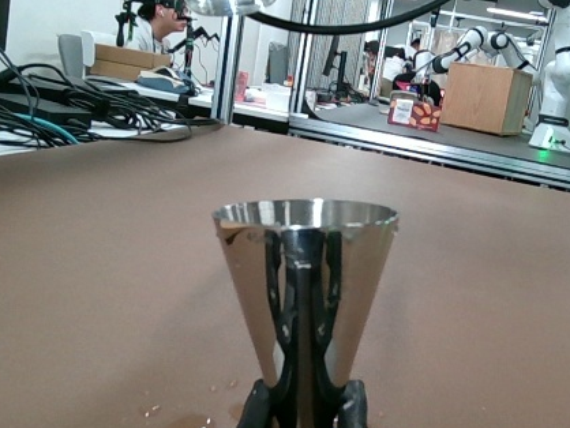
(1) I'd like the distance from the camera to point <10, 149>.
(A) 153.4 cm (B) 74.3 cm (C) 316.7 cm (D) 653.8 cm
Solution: (B)
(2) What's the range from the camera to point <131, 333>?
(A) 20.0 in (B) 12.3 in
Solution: (B)
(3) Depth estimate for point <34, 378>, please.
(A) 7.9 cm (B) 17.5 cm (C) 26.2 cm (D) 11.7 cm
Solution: (C)
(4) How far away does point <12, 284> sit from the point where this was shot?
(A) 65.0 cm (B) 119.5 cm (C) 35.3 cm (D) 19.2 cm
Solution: (C)
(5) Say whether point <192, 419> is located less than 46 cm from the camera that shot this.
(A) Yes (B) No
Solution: (A)
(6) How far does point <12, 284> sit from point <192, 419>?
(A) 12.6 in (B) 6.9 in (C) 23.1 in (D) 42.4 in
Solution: (B)
